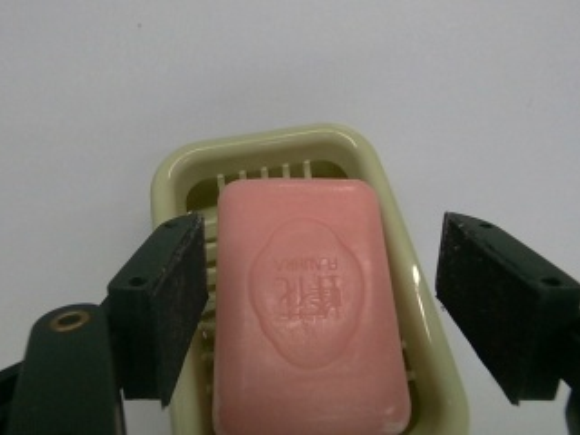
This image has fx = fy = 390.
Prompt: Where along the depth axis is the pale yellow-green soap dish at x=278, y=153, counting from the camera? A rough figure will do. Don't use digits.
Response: one hundred fifty-four millimetres

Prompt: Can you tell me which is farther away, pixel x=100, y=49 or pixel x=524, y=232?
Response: pixel x=100, y=49

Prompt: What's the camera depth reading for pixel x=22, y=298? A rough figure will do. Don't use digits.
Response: one hundred fifty-one millimetres

